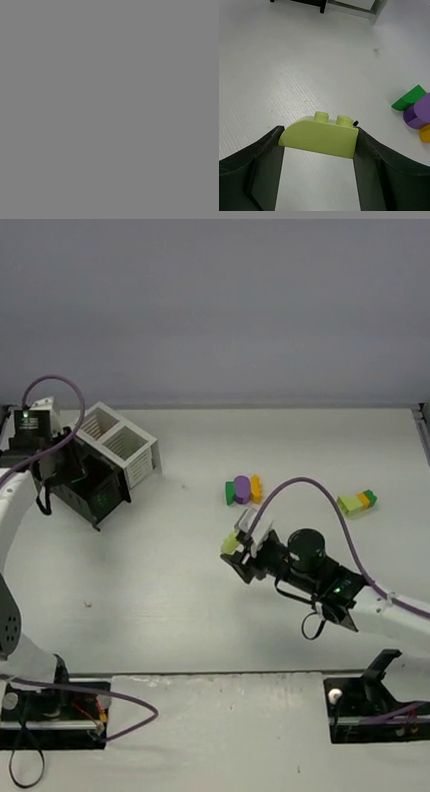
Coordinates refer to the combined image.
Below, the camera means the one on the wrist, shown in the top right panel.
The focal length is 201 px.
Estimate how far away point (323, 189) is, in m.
0.259
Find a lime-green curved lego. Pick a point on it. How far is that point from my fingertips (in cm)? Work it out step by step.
Where the fingertips would meet: at (317, 130), depth ~ 14.9 cm
Lime-green curved lego: at (318, 136), depth ~ 12.5 cm
Forward = object depth - fingertip depth = 12.5 - 14.9 = -2.4 cm
Right of the fingertips ~ 0.1 cm
Down from the fingertips ~ 0.0 cm
Total distance = sqrt(forward**2 + right**2 + down**2) = sqrt((-2.4)**2 + 0.1**2 + 0.0**2) = 2.4 cm
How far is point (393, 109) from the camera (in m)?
0.331
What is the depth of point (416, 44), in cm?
41.0
